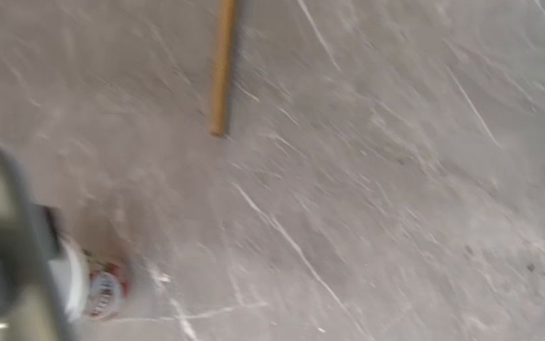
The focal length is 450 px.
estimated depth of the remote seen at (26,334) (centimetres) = 12.9
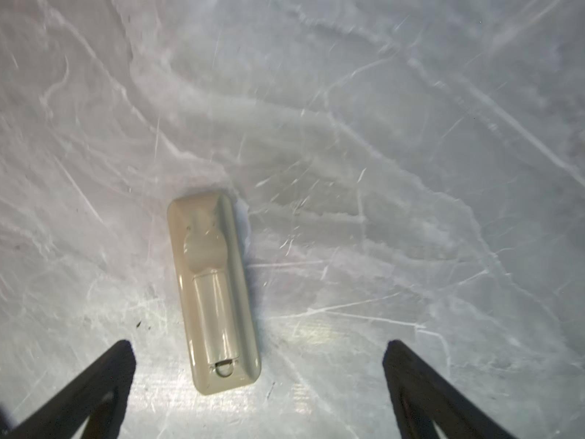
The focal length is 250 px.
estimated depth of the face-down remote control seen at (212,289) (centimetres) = 17.0
